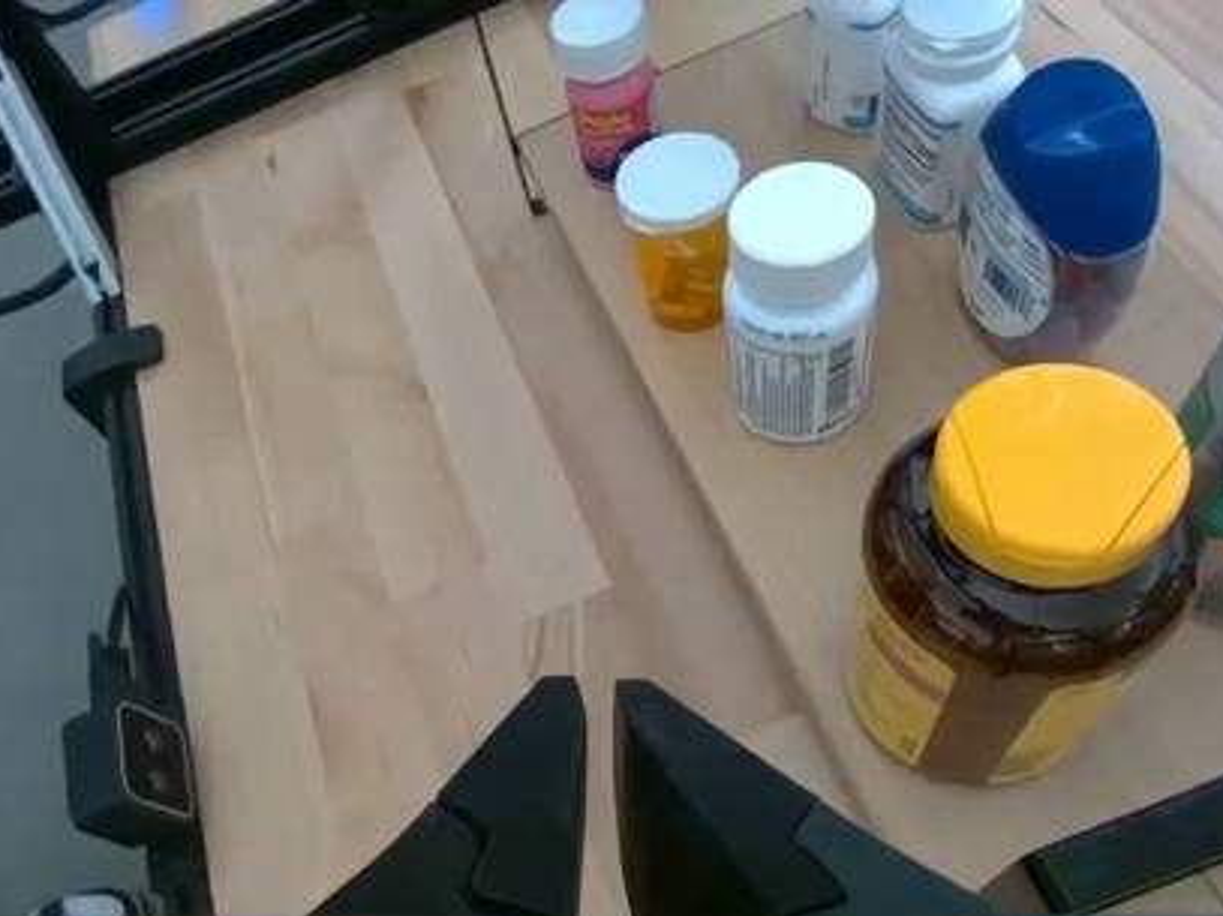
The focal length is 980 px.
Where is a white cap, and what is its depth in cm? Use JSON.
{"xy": [803, 205], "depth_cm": 29.6}
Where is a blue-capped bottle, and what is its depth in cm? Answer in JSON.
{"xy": [1065, 184], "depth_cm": 29.0}
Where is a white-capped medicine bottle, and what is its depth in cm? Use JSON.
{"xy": [803, 271], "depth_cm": 28.9}
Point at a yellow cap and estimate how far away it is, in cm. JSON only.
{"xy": [1065, 470], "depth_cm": 19.5}
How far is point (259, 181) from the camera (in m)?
0.59
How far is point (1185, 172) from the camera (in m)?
0.43
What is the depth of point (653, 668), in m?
0.39
